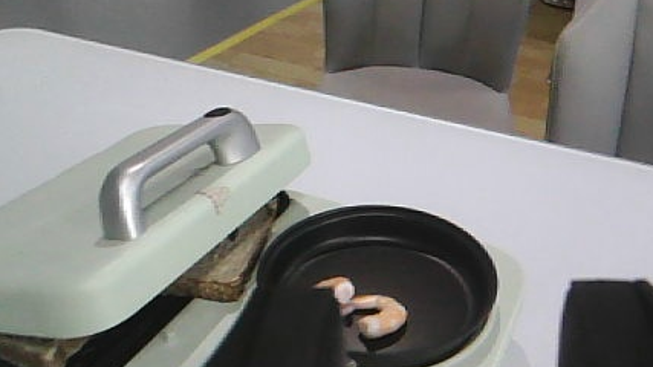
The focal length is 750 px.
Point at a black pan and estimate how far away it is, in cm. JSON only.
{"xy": [406, 254], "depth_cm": 57.6}
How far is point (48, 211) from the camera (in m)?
0.491
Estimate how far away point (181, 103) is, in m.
0.902
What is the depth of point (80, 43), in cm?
103.9
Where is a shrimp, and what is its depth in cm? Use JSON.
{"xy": [393, 315], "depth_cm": 49.9}
